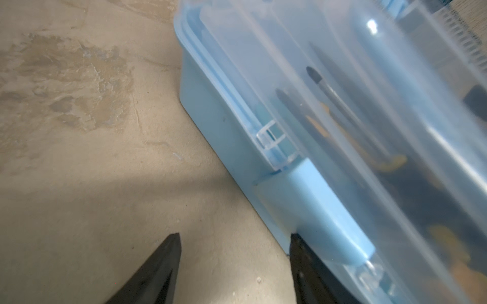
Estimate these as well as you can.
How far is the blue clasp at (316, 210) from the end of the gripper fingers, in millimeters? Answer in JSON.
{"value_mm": 48}

